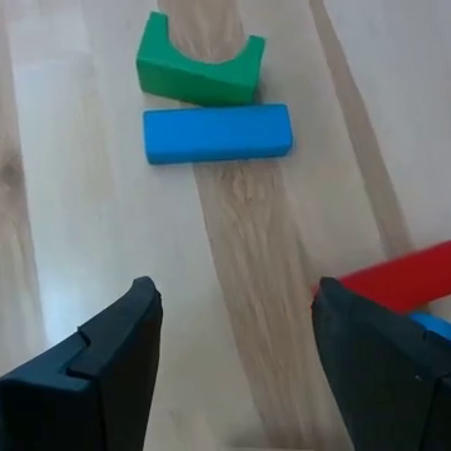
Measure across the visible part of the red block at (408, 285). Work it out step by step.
True size ≈ 2.5 cm
Opposite edges: (399, 258), (416, 308)
Apparent size = √((416 - 399)² + (308 - 258)²) = 53 px
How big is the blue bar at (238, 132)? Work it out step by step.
True size ≈ 7.5 cm
Opposite edges: (144, 138), (290, 129)
Apparent size = √((290 - 144)² + (138 - 129)²) = 146 px
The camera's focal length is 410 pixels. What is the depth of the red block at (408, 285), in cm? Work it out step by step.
Depth = focal length · true size / apparent size = 410 · 2.5 / 53 = 19.3 cm
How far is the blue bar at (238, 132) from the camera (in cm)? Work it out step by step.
Depth = focal length · true size / apparent size = 410 · 7.5 / 146 = 21.1 cm
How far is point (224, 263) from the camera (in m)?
0.207
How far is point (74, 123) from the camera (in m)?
0.218
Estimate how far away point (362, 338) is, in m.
0.077
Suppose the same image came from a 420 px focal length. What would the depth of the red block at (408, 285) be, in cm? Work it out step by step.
Depth = focal length · true size / apparent size = 420 · 2.5 / 53 = 19.8 cm
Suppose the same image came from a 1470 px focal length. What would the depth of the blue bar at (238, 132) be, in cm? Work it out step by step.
Depth = focal length · true size / apparent size = 1470 · 7.5 / 146 = 75.5 cm
